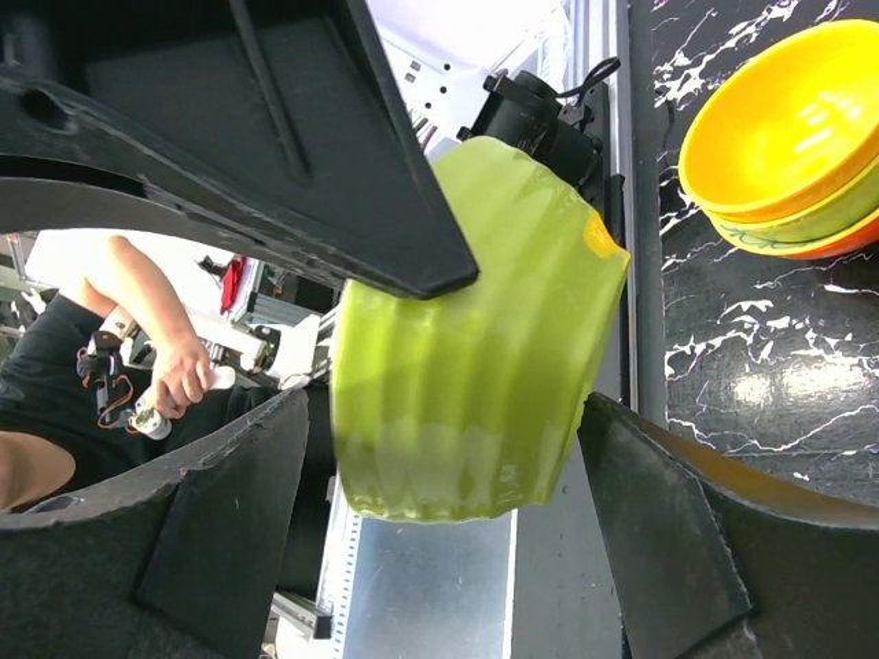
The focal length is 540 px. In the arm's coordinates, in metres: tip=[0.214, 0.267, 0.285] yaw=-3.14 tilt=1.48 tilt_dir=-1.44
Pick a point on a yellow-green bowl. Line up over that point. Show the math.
Yellow-green bowl: pixel (462, 387)
Going straight down, the gripper lands at: (855, 524)
Offset right in the image ≈ 0.037 m (measured in the arm's xy plane; from this camera angle, the point appears left of the landing spot)
Offset up in the image ≈ -0.015 m (measured in the arm's xy plane; from this camera angle, the point appears above the landing spot)
Image right, in the arm's axes = (cos(yaw), sin(yaw)) = (cos(-3.14), sin(-3.14)) = (-1.000, -0.002)
Image up, in the arm's axes = (-sin(yaw), cos(yaw)) = (0.002, -1.000)
Move = offset right × image right + offset up × image up = 0.037 × (-1.000, -0.002) + (-0.015) × (0.002, -1.000) = (-0.037, 0.015) m
New position = tip + move = (0.214, 0.267) + (-0.037, 0.015) = (0.177, 0.282) m
Distance to move = √((-0.037)² + 0.015²) = 0.040 m
Lined up before moving (within 0.02 m)? 0.040 ≥ 0.02, so no
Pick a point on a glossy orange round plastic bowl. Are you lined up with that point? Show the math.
Glossy orange round plastic bowl: pixel (786, 131)
Going straight down, the gripper lands at: (855, 524)
Offset right in the image ≈ 0.064 m (measured in the arm's xy plane; from this camera angle, the point appears left of the landing spot)
Offset up in the image ≈ 0.201 m
Image right, in the arm's axes = (cos(yaw), sin(yaw)) = (cos(-3.14), sin(-3.14)) = (-1.000, -0.002)
Image up, in the arm's axes = (-sin(yaw), cos(yaw)) = (0.002, -1.000)
Move = offset right × image right + offset up × image up = 0.064 × (-1.000, -0.002) + 0.201 × (0.002, -1.000) = (-0.064, -0.201) m
New position = tip + move = (0.214, 0.267) + (-0.064, -0.201) = (0.150, 0.066) m
Distance to move = √((-0.064)² + (-0.201)²) = 0.211 m
Lined up (within 0.02 m)? 0.211 ≥ 0.02, so no
